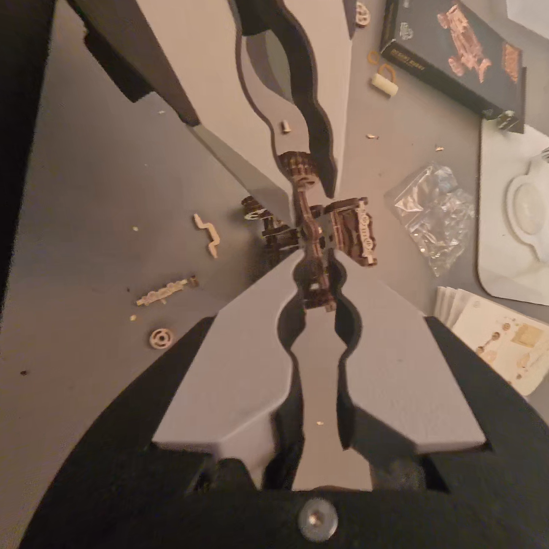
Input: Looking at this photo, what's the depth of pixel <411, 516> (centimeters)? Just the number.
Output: 4.6
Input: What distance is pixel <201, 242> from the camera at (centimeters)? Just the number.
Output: 24.8
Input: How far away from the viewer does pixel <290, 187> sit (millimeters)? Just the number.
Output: 143
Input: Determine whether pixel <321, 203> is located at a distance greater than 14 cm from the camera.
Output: Yes.
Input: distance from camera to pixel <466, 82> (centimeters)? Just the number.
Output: 32.8
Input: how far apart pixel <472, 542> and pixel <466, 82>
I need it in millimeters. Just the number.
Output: 405
